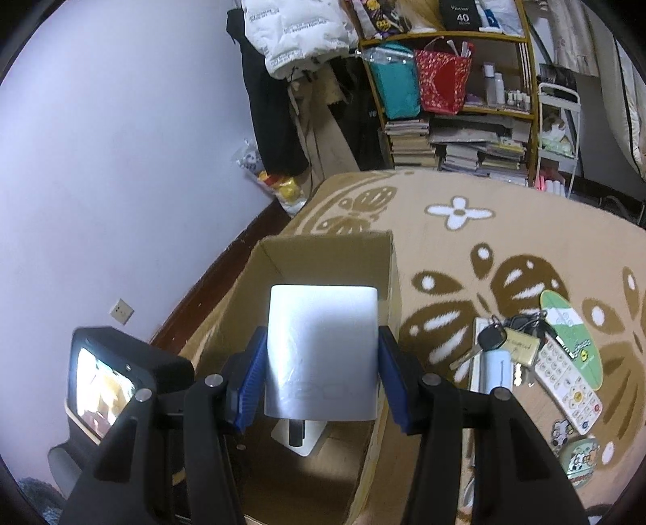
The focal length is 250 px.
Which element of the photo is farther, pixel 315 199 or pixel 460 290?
pixel 315 199

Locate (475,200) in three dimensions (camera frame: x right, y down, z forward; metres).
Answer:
(0.262, -0.115, 0.359)

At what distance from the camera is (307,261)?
0.888ft

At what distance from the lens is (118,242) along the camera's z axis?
73.4cm

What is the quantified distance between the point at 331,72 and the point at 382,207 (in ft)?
2.67

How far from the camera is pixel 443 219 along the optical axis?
350 mm

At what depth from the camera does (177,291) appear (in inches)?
39.40

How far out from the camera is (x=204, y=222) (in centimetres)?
103.6

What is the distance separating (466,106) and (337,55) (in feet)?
1.72

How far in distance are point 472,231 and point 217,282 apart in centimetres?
111.5

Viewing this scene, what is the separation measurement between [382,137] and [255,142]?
584mm

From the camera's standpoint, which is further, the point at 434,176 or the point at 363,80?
the point at 363,80

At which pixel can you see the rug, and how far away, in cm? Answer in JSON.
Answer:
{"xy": [524, 242], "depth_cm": 26.9}

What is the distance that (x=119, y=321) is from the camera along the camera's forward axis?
77.7 cm

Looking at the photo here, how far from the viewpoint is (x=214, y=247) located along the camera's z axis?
3.662 ft

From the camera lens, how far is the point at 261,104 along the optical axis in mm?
826

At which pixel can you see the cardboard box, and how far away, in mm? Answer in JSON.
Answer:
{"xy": [283, 259], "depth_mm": 275}

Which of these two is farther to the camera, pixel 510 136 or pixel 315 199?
pixel 510 136

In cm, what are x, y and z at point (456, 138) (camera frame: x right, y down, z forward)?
(55.5, -54.1, 83.0)
